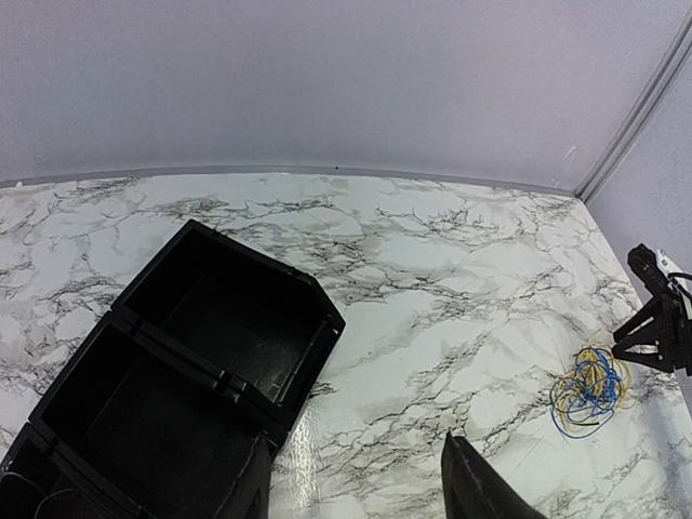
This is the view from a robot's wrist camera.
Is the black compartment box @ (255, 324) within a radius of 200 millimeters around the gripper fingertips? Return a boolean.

false

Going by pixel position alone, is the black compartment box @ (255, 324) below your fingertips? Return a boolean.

false

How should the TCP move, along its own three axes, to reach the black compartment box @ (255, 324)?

left by 101 millimeters, down by 119 millimeters and forward by 244 millimeters

